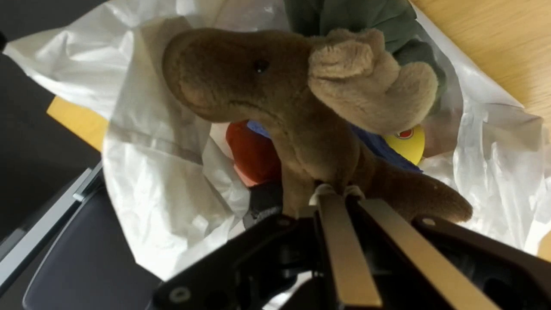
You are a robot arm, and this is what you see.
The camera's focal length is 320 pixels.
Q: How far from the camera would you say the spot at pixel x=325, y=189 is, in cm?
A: 15.6 centimeters
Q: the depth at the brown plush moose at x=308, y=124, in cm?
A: 14.2 centimeters
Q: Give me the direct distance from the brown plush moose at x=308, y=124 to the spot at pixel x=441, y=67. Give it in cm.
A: 17.3 centimeters
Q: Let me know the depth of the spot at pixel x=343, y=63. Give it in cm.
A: 12.1 centimeters
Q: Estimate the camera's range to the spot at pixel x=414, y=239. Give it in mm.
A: 103 millimeters
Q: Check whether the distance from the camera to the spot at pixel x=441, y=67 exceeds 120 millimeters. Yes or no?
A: yes
